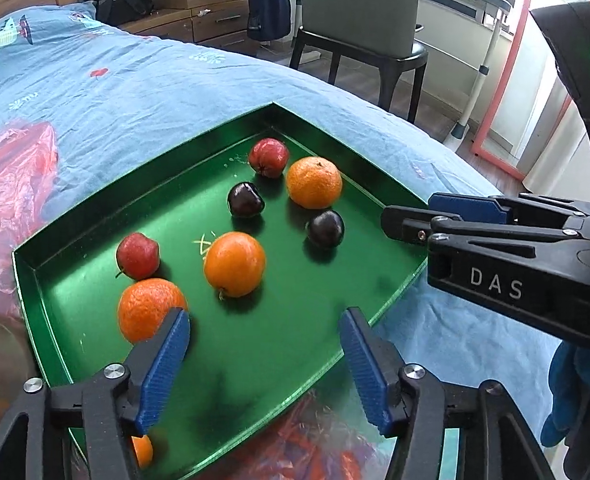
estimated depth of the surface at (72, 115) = 31.8 centimeters
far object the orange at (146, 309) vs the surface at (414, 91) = The surface at (414, 91)
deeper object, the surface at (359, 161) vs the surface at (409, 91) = The surface at (409, 91)
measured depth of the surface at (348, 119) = 31.5 centimeters
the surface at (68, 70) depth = 44.9 centimeters
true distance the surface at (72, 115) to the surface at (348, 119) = 39.4 centimeters
